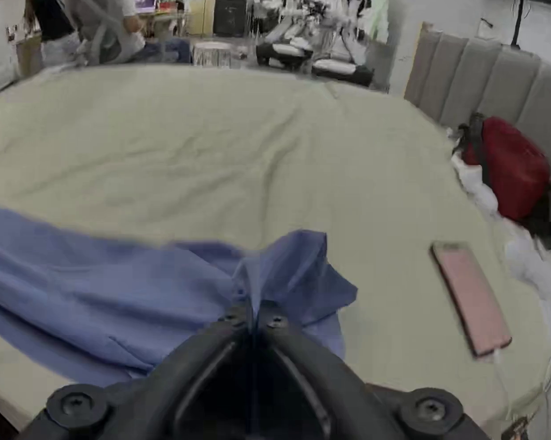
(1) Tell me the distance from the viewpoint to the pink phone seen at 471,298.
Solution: That's 0.8 ft.
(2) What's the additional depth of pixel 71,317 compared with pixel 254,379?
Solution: It's 0.2 ft farther away.
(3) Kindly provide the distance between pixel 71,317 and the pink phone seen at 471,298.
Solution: approx 1.3 ft
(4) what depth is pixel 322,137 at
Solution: It's 1.6 ft away.
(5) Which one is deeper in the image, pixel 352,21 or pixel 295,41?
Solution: Pixel 295,41 lies farther out.
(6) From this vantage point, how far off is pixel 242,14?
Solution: Somewhere near 17.0 ft.
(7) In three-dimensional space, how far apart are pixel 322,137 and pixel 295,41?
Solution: I get 12.4 ft.
